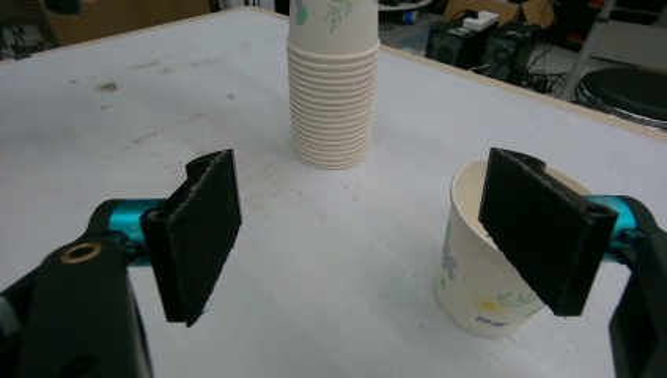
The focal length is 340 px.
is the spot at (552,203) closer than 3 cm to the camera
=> no
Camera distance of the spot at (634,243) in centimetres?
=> about 7.2 cm
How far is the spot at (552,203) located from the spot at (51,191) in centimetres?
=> about 34.3 cm
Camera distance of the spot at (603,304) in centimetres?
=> about 20.8 cm
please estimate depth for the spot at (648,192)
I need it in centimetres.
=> about 28.6 cm
